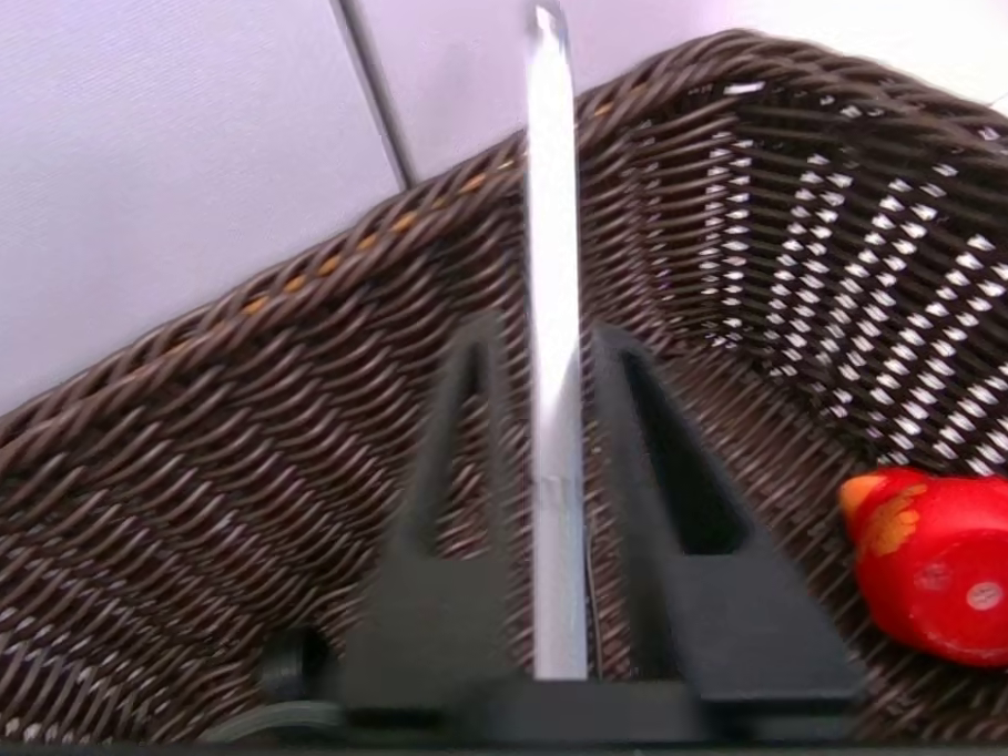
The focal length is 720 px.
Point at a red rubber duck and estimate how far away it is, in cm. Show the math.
Pixel: (966, 567)
Endpoints: (949, 660), (966, 475)
Apparent size = sqrt((966 - 949)^2 + (660 - 475)^2) = 186 px
Physical size ≈ 4.5 cm
Distance from the camera = focal length * physical size / apparent size = 720 * 4.5 / 186 = 17.4 cm
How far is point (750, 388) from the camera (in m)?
0.238
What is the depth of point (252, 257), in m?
0.179
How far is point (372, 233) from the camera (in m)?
0.182
